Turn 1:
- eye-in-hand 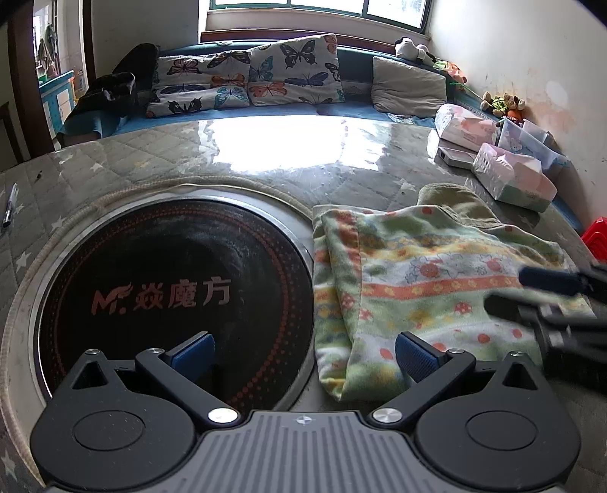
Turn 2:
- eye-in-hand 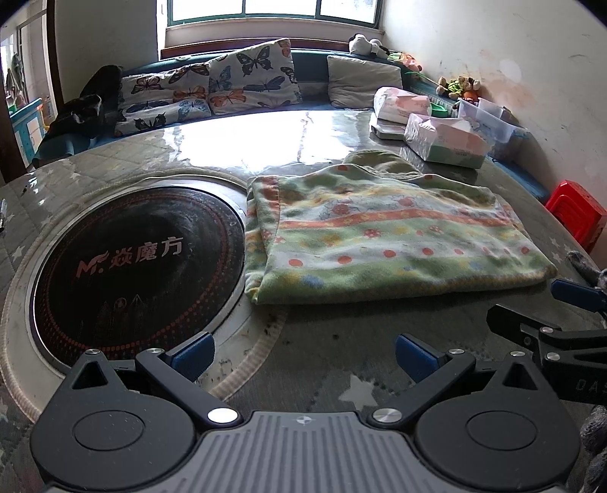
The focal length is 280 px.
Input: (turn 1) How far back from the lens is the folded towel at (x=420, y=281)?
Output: Approximately 18.8 cm
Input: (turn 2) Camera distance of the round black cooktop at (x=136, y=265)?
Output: Approximately 21.3 cm
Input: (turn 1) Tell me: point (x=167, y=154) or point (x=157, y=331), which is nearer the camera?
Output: Point (x=157, y=331)
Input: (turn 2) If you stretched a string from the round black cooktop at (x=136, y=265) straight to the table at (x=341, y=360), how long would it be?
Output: Approximately 18.3 cm
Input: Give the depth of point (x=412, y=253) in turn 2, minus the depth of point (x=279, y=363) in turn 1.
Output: 4.3 cm
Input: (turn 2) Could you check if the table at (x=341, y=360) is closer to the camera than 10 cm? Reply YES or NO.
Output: NO
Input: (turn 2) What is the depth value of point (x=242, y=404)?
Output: Approximately 14.6 cm
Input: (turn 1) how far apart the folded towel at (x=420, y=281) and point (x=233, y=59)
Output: Approximately 170.6 cm
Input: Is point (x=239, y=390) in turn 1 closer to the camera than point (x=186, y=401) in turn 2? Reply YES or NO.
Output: NO
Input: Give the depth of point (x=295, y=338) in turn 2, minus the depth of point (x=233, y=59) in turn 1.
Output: -109.8 cm
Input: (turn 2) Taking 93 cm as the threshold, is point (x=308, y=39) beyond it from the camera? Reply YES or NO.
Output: YES
